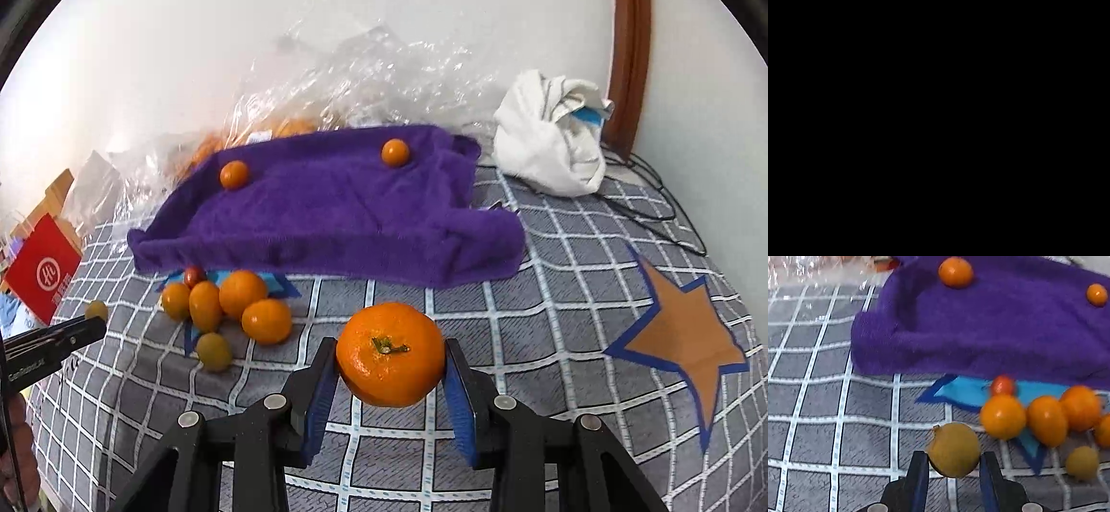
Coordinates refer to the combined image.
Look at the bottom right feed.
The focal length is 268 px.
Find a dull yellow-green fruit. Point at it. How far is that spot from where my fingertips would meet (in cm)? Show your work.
Where the fingertips would meet: at (952, 460), depth ≈ 13.1 cm
Dull yellow-green fruit: at (953, 449), depth ≈ 11.3 cm
Ahead = object depth − fingertip depth = 11.3 − 13.1 = -1.8 cm
Right of the fingertips ≈ 0.0 cm
Down from the fingertips ≈ -1.0 cm
Total distance = √(ahead² + right² + down²) = √((-1.8)² + 0.0² + (-1.0)²) = 2.1 cm
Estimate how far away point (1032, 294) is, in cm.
32.7
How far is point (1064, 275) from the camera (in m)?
0.348
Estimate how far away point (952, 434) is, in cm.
11.7
